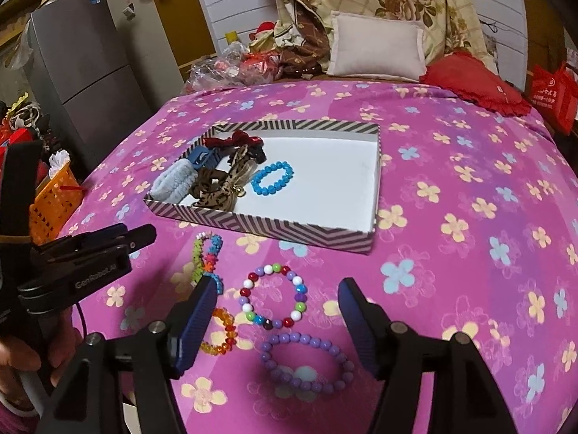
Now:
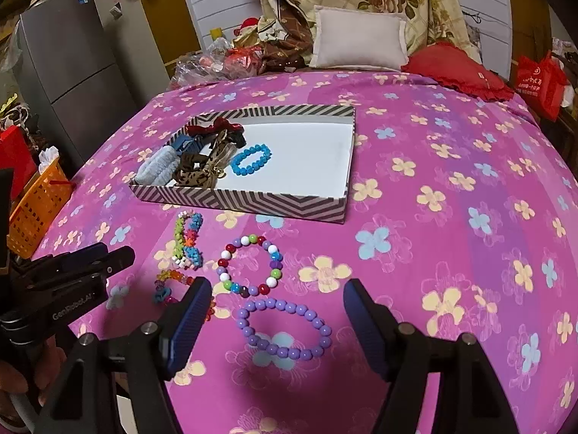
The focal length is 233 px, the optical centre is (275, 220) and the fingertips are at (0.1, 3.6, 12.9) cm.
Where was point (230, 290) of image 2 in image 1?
[253, 321]
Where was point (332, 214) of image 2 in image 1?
[359, 246]
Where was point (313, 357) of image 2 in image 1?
[335, 391]
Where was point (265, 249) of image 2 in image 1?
[289, 280]
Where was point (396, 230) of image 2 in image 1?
[420, 262]
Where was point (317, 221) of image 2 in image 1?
[342, 251]
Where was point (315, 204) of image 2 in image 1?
[342, 236]
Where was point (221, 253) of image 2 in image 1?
[243, 282]
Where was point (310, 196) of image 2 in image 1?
[338, 228]
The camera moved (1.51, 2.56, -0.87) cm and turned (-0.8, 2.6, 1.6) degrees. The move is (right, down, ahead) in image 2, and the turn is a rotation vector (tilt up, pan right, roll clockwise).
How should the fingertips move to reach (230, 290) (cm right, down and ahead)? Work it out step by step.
Match in image 1: (253, 321)
Lens distortion: too large to triangulate
Estimated depth ≈ 21.1 cm
Right of the camera ≈ -4.2 cm
Down from the camera ≈ 6.6 cm
From the fingertips = (right, down, depth) - fingertips = (-4.2, 6.6, 21.1) - (0.1, 3.6, 12.9) = (-4.3, 3.0, 8.2) cm
Would closing now pinch that exact spot? no
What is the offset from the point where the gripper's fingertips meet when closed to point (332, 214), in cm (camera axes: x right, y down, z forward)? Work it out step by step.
Match in image 1: (359, 246)
Lens distortion: small
Without the rotation = (359, 246) rotated by (0.8, -2.6, -1.6) degrees = (348, 240)
Shift in y = 240 - 214 = 26 px
Pixels from centre = 240 - 220 = 20 px
Depth = (focal length × move down - pixels from centre × move ahead) / shift = (233 × 2.56 - 20 × (-0.87)) / 26 = (596.48 - (-17.4)) / 26 = 613.88 / 26 = 23.6 cm
Right of the camera = (x - centre x) × depth / focal length = (332 - 275) × 23.6 / 233 = 5.8 cm
Down from the camera = (y - centre y) × depth / focal length = (214 - 220) × 23.6 / 233 = -0.6 cm
From the fingertips = (right, down, depth) - fingertips = (5.8, -0.6, 23.6) - (0.1, 3.6, 12.9) = (5.7, -4.2, 10.7) cm
Would closing now pinch that exact spot? no
